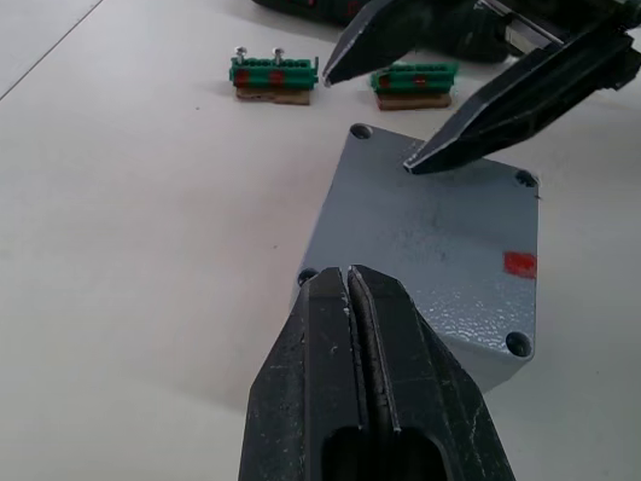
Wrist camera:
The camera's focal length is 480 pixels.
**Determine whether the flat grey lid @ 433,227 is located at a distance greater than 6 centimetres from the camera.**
Yes.

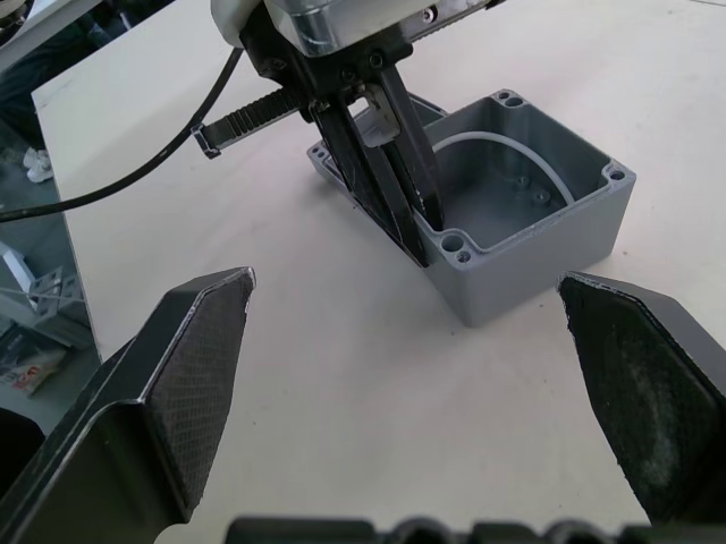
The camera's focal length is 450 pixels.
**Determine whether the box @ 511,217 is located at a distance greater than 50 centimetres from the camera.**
No.

